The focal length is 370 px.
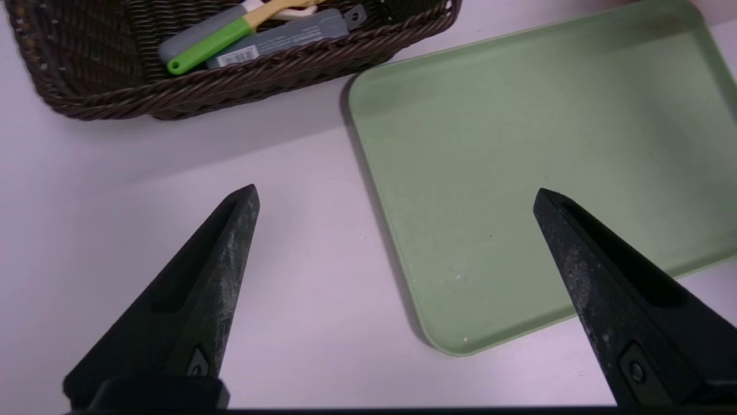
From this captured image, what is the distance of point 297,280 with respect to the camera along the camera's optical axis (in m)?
0.32

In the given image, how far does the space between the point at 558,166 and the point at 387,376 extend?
24.9 cm

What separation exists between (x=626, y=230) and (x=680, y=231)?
0.178 feet

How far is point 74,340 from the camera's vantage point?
300mm

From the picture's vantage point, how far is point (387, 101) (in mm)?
354

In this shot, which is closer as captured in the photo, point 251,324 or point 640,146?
point 251,324

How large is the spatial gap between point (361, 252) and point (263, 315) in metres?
0.10

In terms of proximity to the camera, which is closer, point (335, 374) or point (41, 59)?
point (41, 59)

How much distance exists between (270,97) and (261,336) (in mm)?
215

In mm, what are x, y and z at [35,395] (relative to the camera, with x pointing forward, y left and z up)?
(291, 263, -146)

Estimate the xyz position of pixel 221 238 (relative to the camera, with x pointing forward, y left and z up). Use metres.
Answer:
(0.094, 0.037, -0.007)

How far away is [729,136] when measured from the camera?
1.212 ft

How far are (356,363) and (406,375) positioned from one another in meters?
0.04

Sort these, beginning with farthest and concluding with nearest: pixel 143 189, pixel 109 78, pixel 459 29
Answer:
1. pixel 459 29
2. pixel 143 189
3. pixel 109 78

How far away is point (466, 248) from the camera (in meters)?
0.33

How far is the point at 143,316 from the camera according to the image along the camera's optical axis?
0.07 meters

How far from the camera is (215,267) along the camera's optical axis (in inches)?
3.34

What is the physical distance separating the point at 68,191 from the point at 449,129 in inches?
13.66

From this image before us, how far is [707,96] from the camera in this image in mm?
377

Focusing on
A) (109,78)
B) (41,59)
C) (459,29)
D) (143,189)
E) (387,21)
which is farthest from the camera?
(459,29)

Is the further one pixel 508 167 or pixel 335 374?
pixel 508 167

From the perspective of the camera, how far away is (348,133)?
347 millimetres

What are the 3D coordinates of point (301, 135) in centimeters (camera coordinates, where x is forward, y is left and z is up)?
(34.4, 6.2, 6.9)
